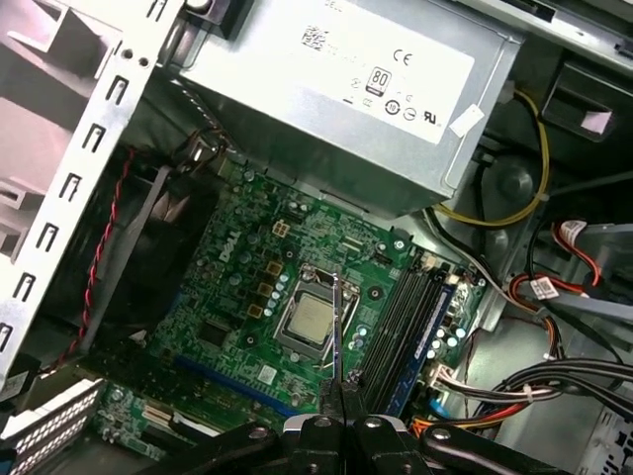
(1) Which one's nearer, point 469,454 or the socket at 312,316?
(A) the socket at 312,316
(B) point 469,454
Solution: (B)
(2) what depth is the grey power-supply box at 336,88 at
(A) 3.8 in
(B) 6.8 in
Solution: (B)
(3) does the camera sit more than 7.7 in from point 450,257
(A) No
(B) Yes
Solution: (B)
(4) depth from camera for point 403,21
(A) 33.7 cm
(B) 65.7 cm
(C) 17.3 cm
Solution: (C)
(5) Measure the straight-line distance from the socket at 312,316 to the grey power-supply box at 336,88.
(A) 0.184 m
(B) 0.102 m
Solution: (A)
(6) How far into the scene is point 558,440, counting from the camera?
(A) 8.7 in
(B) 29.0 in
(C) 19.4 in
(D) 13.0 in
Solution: (D)
